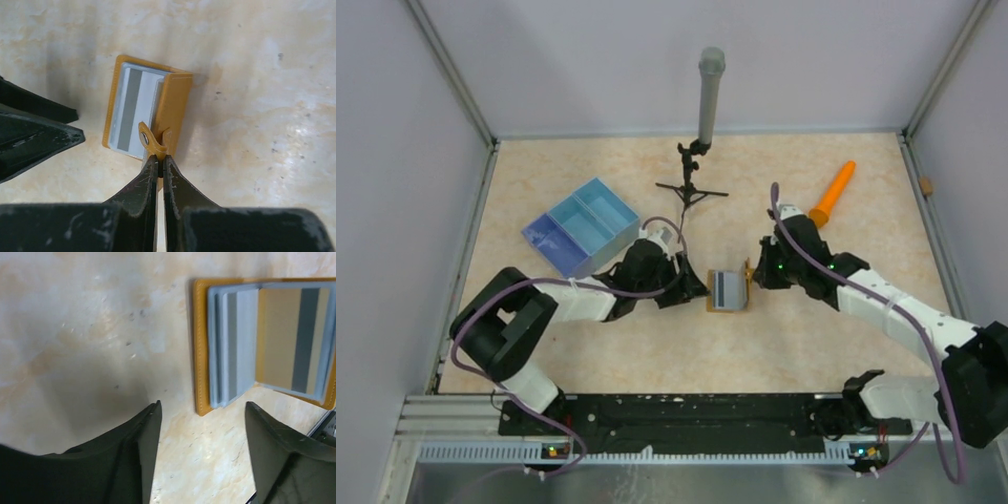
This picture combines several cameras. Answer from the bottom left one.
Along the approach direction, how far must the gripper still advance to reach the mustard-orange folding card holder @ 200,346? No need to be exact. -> ~0.04 meters.
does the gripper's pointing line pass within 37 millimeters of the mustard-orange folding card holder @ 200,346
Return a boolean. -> True
